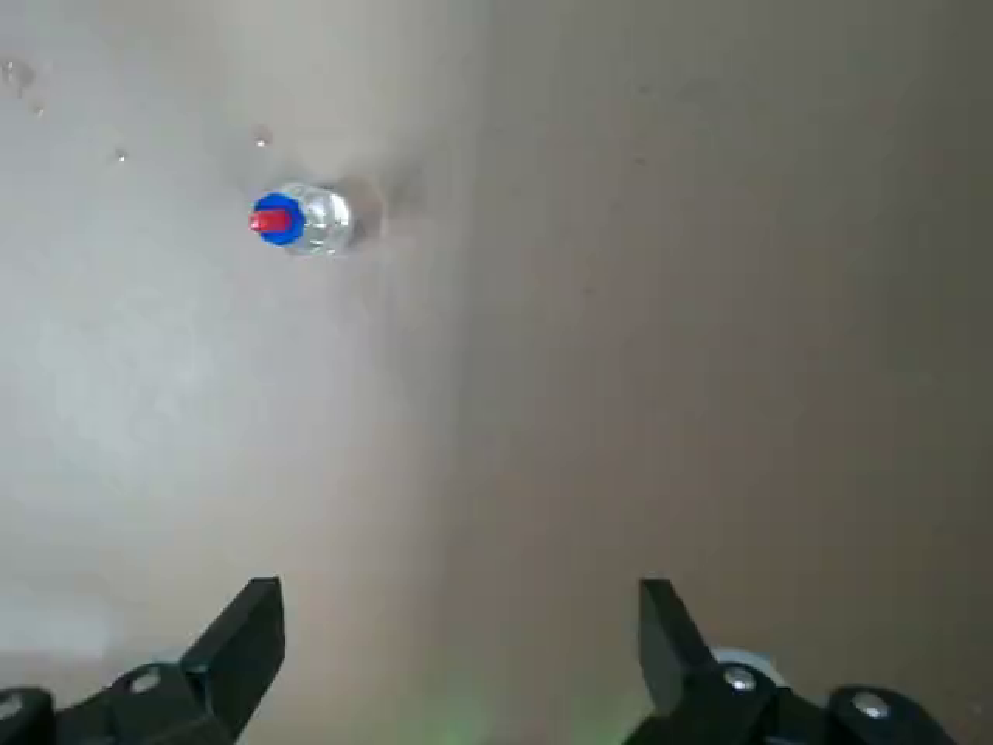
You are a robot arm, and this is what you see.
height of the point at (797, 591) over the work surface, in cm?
0.0 cm
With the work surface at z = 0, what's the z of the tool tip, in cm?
39.3 cm
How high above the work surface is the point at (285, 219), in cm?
10.8 cm
